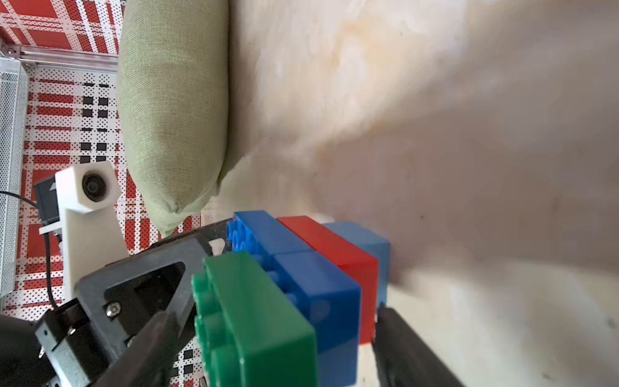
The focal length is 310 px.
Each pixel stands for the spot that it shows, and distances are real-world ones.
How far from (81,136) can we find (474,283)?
0.85 m

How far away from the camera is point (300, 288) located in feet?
0.31

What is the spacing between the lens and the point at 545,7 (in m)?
0.09

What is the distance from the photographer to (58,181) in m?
0.19

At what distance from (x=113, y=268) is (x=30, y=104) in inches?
29.53

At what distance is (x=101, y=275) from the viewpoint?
0.17 m

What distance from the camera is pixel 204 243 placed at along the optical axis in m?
0.17

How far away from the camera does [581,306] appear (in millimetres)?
93

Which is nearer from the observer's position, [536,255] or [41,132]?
[536,255]

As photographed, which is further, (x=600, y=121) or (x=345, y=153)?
(x=345, y=153)

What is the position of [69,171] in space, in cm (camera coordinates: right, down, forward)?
(-16.4, -1.4, 19.1)

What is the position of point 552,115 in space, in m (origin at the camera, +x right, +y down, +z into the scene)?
(0.067, -0.021, 0.093)

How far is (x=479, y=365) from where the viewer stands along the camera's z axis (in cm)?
11.9

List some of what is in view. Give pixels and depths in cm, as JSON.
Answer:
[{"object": "green brick", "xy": [257, 342], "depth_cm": 6.8}]

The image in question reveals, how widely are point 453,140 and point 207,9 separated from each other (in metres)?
0.36

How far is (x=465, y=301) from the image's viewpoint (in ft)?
0.40

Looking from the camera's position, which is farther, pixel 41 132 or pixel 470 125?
pixel 41 132

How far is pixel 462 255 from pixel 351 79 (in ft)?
0.33
